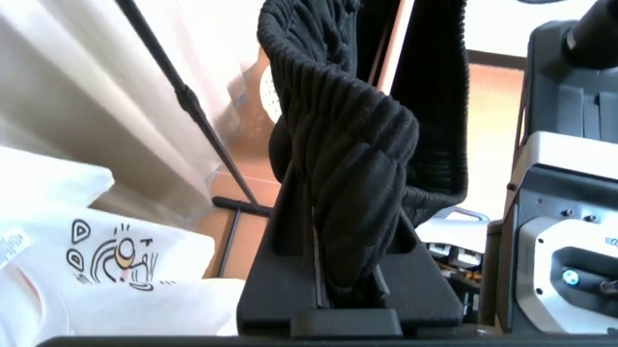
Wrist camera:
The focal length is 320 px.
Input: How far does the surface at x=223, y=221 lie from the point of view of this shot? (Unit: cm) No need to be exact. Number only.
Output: 131
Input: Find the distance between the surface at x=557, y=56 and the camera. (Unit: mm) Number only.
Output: 470
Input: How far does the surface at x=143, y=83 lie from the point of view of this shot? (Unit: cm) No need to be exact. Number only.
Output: 76
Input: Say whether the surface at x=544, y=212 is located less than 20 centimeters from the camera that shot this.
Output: no
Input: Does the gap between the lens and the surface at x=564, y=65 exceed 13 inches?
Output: yes
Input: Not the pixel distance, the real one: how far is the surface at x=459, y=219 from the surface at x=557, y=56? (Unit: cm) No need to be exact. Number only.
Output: 68
